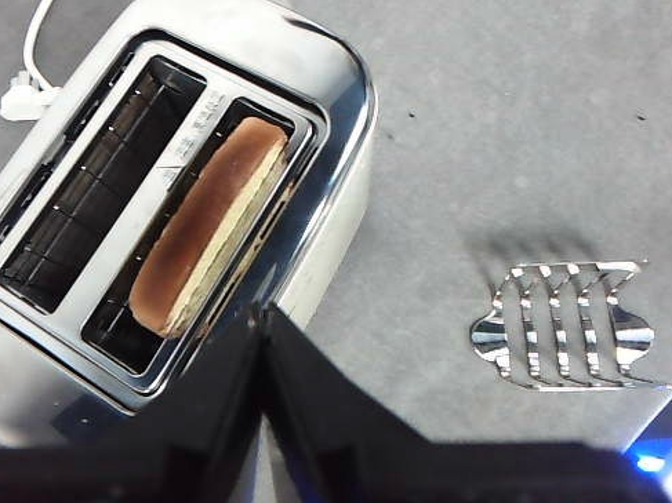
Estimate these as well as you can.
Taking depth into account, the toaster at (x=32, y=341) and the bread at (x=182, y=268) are 0.092 m apart.
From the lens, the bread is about 0.257 m away.
